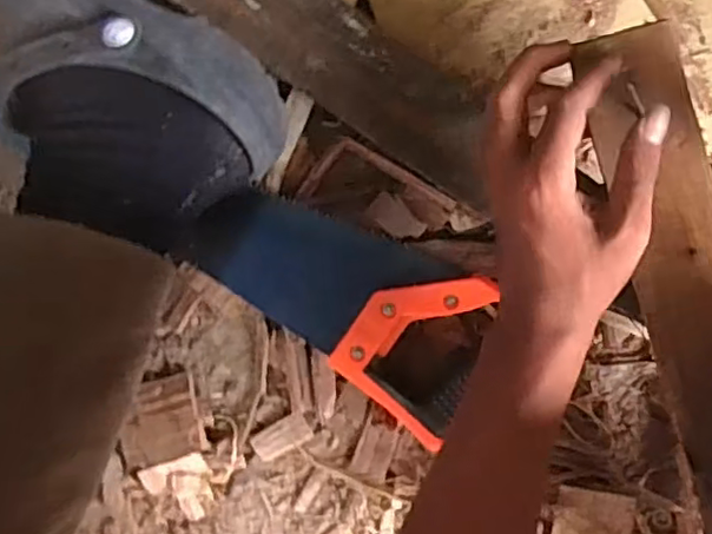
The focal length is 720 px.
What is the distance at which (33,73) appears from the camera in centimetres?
42.3

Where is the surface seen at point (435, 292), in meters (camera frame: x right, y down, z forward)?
(0.057, 0.015, 0.487)

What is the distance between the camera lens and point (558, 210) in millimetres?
332

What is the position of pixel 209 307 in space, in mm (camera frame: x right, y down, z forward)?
(-97, 25, 549)

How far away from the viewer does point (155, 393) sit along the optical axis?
561mm

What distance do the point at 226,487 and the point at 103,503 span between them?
0.092 meters

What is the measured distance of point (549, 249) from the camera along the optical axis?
337mm

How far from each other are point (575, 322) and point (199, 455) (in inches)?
12.71

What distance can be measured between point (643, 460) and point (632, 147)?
272mm

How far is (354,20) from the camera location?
43.4cm

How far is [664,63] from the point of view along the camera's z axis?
351mm

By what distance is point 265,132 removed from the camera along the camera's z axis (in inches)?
17.29

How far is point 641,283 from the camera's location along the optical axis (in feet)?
1.291

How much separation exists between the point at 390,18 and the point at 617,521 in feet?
1.249

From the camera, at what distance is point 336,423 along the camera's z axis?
1.785 feet

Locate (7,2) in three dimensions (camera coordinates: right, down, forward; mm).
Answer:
(-186, -148, 428)
